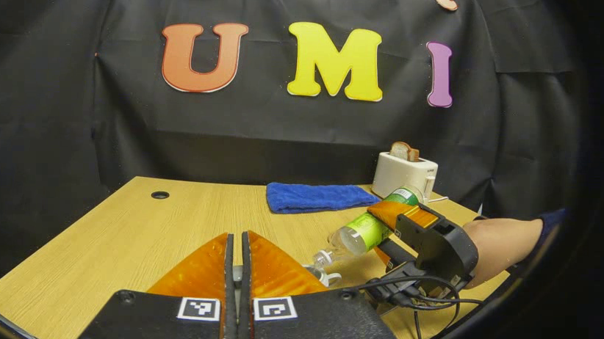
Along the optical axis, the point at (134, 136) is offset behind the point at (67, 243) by 40.5 centimeters.
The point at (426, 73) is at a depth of 76.6 centimeters.
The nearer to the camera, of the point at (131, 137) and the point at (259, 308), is the point at (259, 308).
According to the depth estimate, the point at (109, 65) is 53.6 centimeters from the camera.
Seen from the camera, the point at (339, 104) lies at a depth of 75.3 centimeters.
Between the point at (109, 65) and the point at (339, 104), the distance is 83.3 centimeters.
